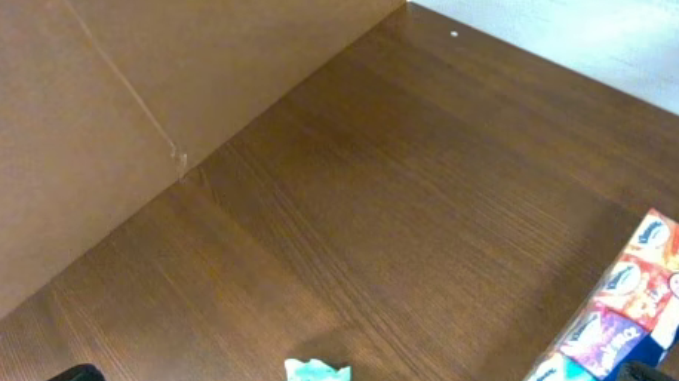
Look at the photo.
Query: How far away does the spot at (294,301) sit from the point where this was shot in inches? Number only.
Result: 19.4
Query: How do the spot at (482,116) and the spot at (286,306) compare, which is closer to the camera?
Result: spot at (286,306)
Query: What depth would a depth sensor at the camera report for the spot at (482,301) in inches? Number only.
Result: 17.5
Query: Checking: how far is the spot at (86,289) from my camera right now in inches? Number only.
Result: 22.1
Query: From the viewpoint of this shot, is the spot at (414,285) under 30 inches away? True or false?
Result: true
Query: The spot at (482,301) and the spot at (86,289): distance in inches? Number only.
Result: 17.3
